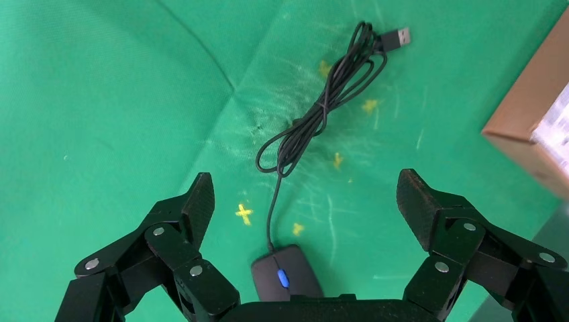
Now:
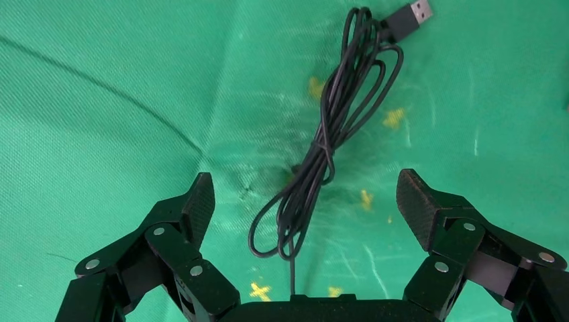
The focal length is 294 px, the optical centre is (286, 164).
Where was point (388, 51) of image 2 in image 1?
[378, 55]
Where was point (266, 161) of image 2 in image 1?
[277, 110]
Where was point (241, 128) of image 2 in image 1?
[266, 81]
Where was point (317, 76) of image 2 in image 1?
[327, 61]
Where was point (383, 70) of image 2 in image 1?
[371, 67]
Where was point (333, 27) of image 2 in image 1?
[346, 30]
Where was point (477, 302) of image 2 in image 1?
[396, 264]
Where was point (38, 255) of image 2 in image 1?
[88, 136]
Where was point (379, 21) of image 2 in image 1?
[376, 35]
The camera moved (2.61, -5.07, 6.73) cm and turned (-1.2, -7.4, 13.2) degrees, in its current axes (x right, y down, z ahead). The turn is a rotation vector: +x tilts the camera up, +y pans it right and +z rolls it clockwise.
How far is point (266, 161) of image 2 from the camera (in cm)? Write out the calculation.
Match in image 1: (277, 110)
Lens distortion: small
Corrected for the turn = (277, 110) rotated by (1.2, 7.4, -13.2) degrees = (302, 103)
Disparity in y = 103 - 161 = -58 px
Pixels from centre = 103 - 164 = -61 px
Depth = (focal length * move down - pixels from centre * move ahead) / disparity = (294 * (-5.07) - (-61) * 6.73) / (-58) = (-1490.58 - (-410.53)) / (-58) = -1080.05 / (-58) = 18.6 cm
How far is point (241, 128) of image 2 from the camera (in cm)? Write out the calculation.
Match in image 1: (266, 81)
Lens distortion: small
Corrected for the turn = (266, 81) rotated by (1.2, 7.4, -13.2) degrees = (285, 77)
Disparity in y = 77 - 128 = -51 px
Pixels from centre = 77 - 164 = -87 px
Depth = (focal length * move down - pixels from centre * move ahead) / disparity = (294 * (-5.07) - (-87) * 6.73) / (-51) = (-1490.58 - (-585.51)) / (-51) = -905.07 / (-51) = 17.7 cm
